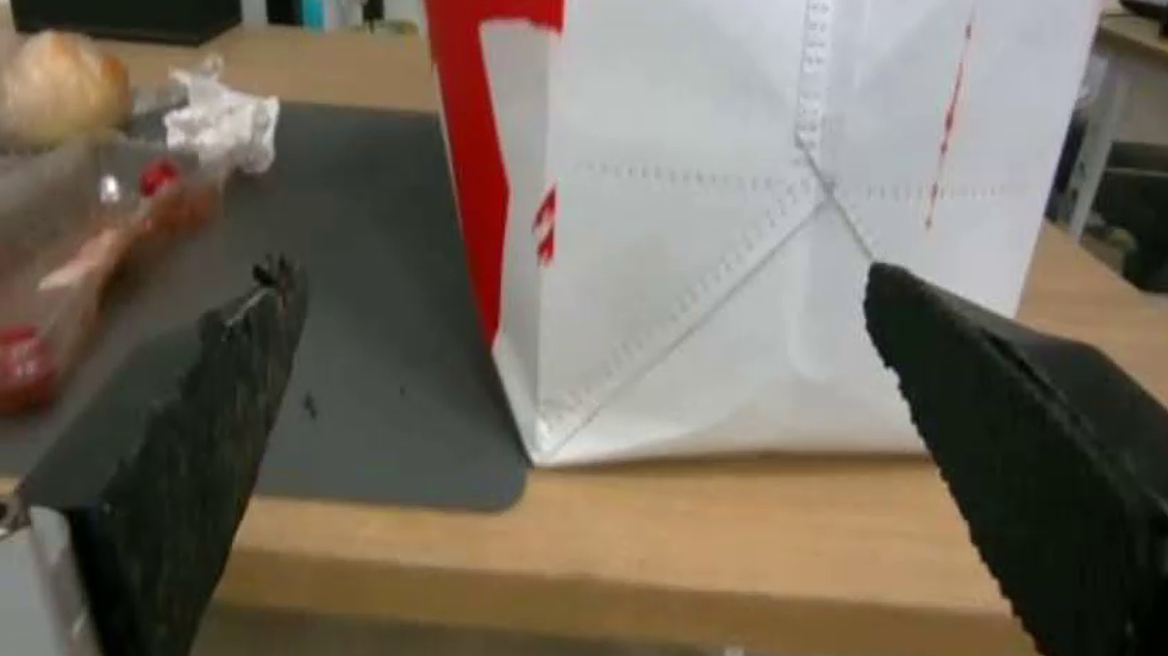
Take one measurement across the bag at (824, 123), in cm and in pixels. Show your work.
Real size ≈ 24.6 cm
Endpoints: (445, 123), (1066, 123)
Size in the image = 1066 - 445 = 621 px
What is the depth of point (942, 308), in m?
0.10
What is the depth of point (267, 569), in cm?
24.5
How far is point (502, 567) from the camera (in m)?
0.24
